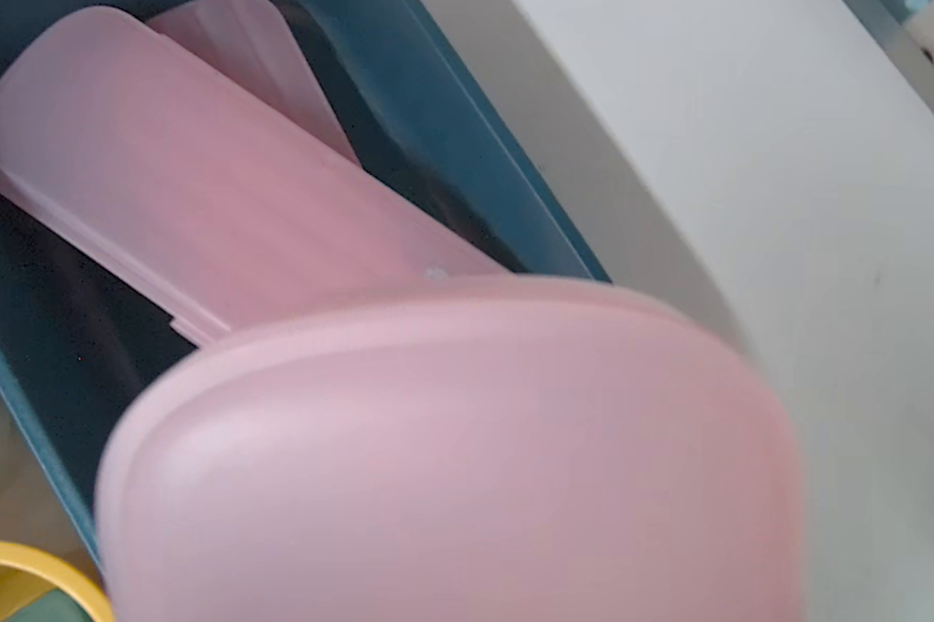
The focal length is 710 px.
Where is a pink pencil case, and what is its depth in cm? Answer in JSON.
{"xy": [217, 203], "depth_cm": 24.6}
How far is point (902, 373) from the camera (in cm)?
30.1
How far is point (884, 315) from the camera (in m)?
0.306
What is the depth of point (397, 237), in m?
0.250
